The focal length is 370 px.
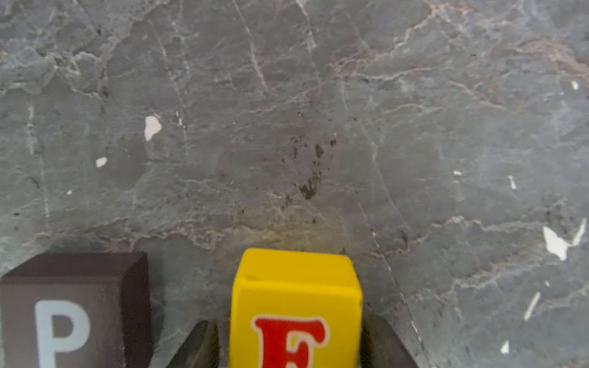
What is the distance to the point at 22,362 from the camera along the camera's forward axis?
0.089 m

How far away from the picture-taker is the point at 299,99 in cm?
9.1

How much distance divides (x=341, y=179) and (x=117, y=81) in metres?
0.062

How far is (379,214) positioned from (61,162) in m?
0.084

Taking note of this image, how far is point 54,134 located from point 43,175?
0.011 m

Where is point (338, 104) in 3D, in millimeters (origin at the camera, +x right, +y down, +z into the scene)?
(11, -19, 91)

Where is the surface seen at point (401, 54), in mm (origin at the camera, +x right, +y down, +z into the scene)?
(27, -31, 89)

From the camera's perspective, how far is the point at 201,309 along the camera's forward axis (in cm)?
10.2

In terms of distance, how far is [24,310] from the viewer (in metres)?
0.087

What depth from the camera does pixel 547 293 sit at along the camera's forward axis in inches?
3.98

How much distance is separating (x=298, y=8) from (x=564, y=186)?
0.080m

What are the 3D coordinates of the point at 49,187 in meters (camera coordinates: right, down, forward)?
(-0.065, 0.000, 0.096)

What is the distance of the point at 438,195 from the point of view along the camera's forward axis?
0.096 m

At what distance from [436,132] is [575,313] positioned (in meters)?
0.059

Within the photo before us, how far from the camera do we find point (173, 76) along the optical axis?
0.295 ft

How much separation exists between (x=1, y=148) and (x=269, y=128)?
0.231ft

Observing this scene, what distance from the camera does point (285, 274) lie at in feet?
0.278

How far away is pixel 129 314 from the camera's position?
0.091 metres
